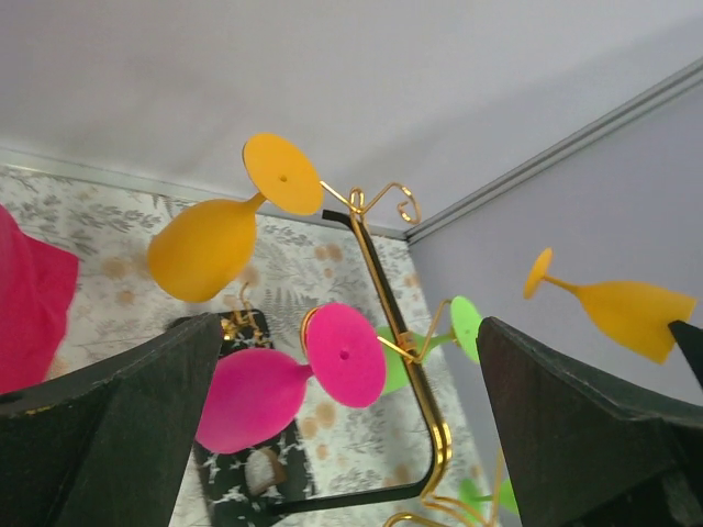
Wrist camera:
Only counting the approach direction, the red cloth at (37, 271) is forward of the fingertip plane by 0.189m.
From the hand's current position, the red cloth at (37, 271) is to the left.
